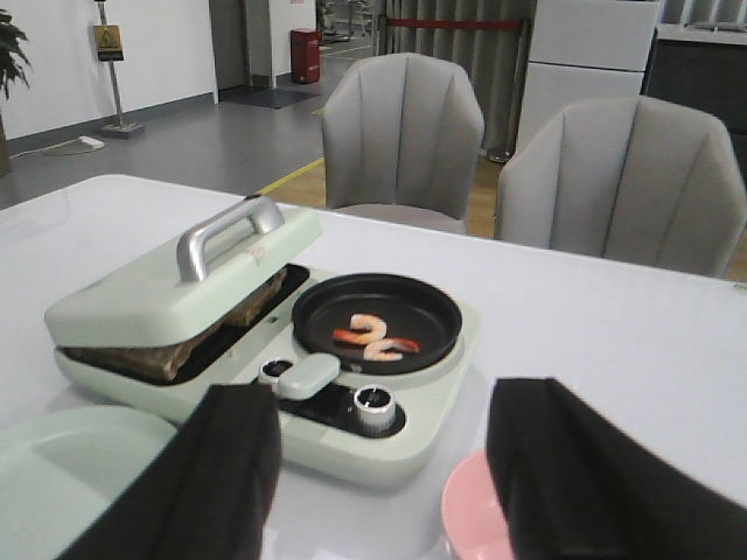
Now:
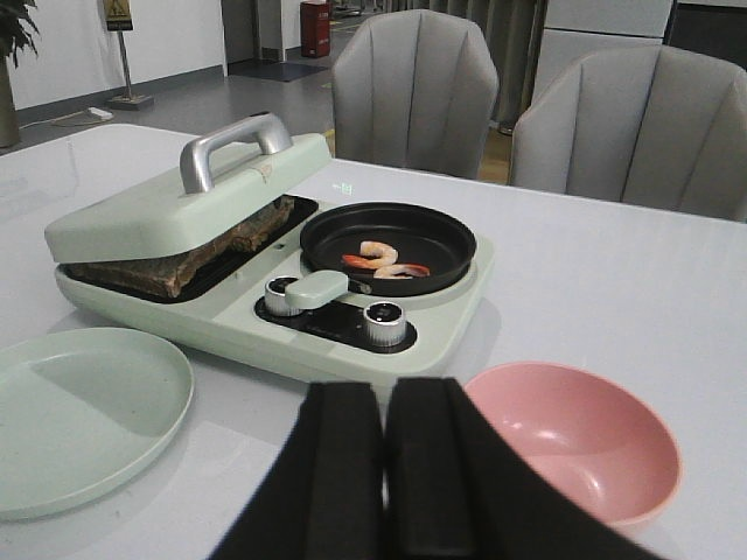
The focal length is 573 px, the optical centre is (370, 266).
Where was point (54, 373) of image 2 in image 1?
[53, 456]
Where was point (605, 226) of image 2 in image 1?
[586, 284]
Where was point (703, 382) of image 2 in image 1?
[679, 454]
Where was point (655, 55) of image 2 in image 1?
[633, 106]
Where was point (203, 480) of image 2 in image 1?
out of view
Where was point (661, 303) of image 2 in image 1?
[640, 369]
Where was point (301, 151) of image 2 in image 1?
[293, 228]
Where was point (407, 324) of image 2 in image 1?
[397, 407]
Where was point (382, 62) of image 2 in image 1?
[371, 103]
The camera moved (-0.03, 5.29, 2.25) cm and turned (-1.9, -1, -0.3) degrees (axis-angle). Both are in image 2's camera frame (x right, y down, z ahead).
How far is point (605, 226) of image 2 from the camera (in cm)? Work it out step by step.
In image 1: (586, 284)
Lens distortion: small
Corrected for the turn = (586, 284) rotated by (1.9, 1, 0.3) degrees = (597, 266)
Shift in y = 266 − 226 = 40 px
Pixels from centre = 266 − 266 = 0 px
Depth = (focal length × move down − pixels from centre × move ahead) ÷ shift = (573 × 5.29 − 0 × 2.25) ÷ 40 = (3031.17 − 0) ÷ 40 = 3031.17 ÷ 40 = 75.8 cm
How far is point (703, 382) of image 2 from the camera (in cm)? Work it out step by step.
In image 1: (679, 454)
Lens distortion: small
Corrected for the turn = (679, 454) rotated by (1.9, 1, 0.3) degrees = (688, 436)
Shift in y = 436 − 382 = 54 px
Pixels from centre = 436 − 266 = 170 px
Depth = (focal length × move down − pixels from centre × move ahead) ÷ shift = (573 × 5.29 − 170 × 2.25) ÷ 54 = (3031.17 − 382.5) ÷ 54 = 2648.67 ÷ 54 = 49.0 cm
